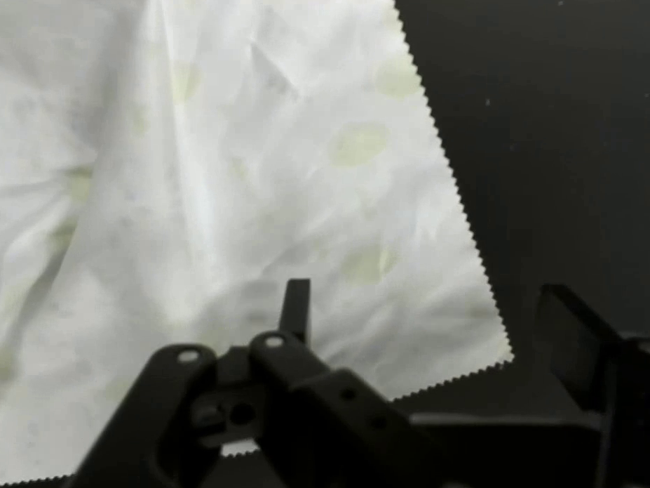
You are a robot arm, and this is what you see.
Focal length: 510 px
Query: Estimate the true distance between point (259, 126) and point (510, 329). I need it in meters. Tell me briefly.
Result: Roughly 0.114 metres in a straight line.
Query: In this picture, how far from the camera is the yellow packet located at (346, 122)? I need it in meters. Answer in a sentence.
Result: This photo doesn't show any yellow packet.
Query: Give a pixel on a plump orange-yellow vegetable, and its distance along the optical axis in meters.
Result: The camera can't see the plump orange-yellow vegetable from here.
Query: Please report the distance between the lens and the cloth located at (273, 203). I need it in meters. Tell me briefly.
Result: Depth: 0.168 metres.
